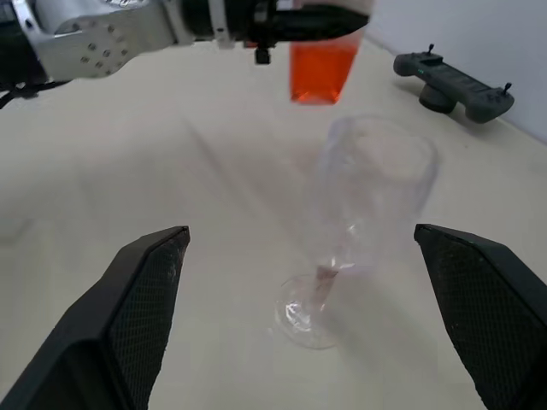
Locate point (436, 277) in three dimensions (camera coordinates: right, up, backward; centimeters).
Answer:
(4.7, -2.0, -9.4)

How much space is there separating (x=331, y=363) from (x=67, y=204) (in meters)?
0.296

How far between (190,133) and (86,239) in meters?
0.203

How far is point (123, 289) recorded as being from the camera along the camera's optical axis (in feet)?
0.211

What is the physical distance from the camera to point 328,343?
0.887 ft

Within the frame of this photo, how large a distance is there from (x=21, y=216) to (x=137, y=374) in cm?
34.0

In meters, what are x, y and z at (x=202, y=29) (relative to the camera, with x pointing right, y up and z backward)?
(-0.054, 0.143, -0.273)

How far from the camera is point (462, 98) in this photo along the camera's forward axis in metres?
0.540

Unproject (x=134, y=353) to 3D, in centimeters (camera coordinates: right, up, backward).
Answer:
(-2.6, -2.8, -6.4)

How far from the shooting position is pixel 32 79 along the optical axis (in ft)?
0.871

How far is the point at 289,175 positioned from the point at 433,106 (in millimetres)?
346

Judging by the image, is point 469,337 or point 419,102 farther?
point 419,102

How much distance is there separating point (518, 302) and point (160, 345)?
0.244 ft

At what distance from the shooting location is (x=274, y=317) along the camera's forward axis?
11.10 inches

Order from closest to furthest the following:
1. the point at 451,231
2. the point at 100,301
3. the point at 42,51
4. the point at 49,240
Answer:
the point at 100,301 < the point at 451,231 < the point at 42,51 < the point at 49,240

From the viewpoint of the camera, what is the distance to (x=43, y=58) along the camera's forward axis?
25.6cm

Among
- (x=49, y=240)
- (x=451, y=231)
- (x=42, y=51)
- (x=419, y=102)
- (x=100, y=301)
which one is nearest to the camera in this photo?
(x=100, y=301)

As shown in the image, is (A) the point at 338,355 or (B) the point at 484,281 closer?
(B) the point at 484,281

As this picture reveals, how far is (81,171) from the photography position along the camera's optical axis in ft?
1.244

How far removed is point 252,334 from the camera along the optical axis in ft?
0.884

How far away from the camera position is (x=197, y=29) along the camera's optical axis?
0.273 meters

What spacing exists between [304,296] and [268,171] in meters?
0.175

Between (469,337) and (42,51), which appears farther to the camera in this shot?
(42,51)
